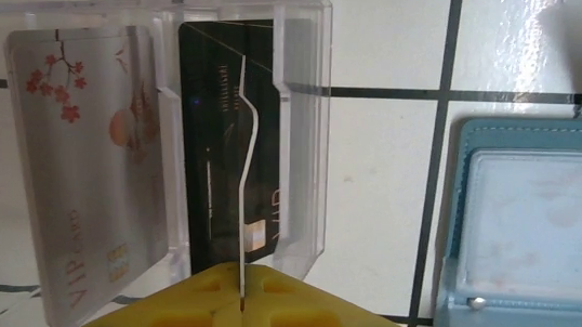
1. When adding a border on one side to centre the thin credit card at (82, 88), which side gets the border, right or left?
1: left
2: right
1
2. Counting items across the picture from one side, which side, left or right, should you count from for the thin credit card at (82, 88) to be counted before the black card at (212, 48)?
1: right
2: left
2
